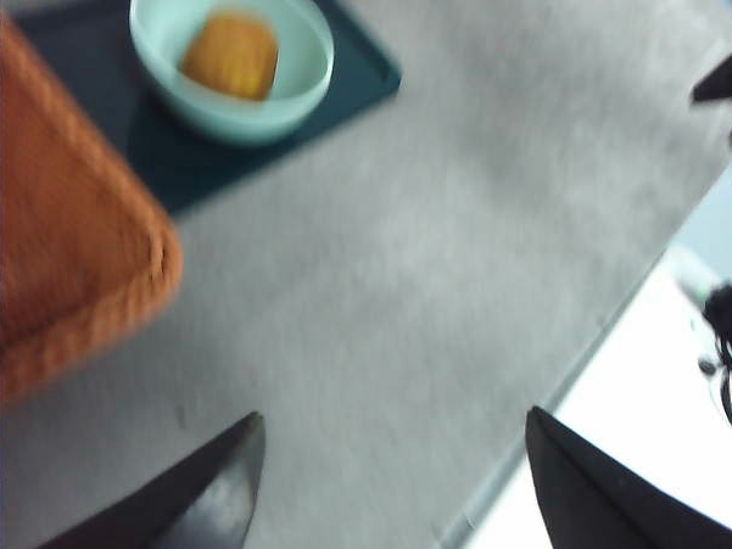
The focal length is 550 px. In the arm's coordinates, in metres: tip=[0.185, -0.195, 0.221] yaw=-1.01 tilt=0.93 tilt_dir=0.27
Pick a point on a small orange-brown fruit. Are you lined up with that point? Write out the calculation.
Small orange-brown fruit: pixel (233, 55)
Spot straight below the gripper: (265, 532)
Offset right in the image ~ -0.058 m
Offset up in the image ~ 0.268 m
Image right, in the arm's axes = (cos(yaw), sin(yaw)) = (cos(-1.01), sin(-1.01)) = (0.532, -0.847)
Image up, in the arm's axes = (-sin(yaw), cos(yaw)) = (0.847, 0.532)
Move = offset right * image right + offset up * image up = -0.058 * (0.532, -0.847) + 0.268 * (0.847, 0.532) = (0.196, 0.192) m
New position = tip + move = (0.185, -0.195) + (0.196, 0.192) = (0.381, -0.003) m
Length of the move = sqrt(0.196**2 + 0.192**2) = 0.274 m
Lined up (within 0.02 m)? 0.274 >= 0.02, so no
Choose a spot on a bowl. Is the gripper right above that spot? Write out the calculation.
Bowl: pixel (162, 24)
Spot straight below the gripper: (265, 532)
Offset right in the image ~ -0.105 m
Offset up in the image ~ 0.295 m
Image right, in the arm's axes = (cos(yaw), sin(yaw)) = (cos(-1.01), sin(-1.01)) = (0.532, -0.847)
Image up, in the arm's axes = (-sin(yaw), cos(yaw)) = (0.847, 0.532)
Move = offset right * image right + offset up * image up = -0.105 * (0.532, -0.847) + 0.295 * (0.847, 0.532) = (0.194, 0.246) m
New position = tip + move = (0.185, -0.195) + (0.194, 0.246) = (0.379, 0.051) m
Length of the move = sqrt(0.194**2 + 0.246**2) = 0.313 m
Lined up (within 0.02 m)? 0.313 >= 0.02, so no
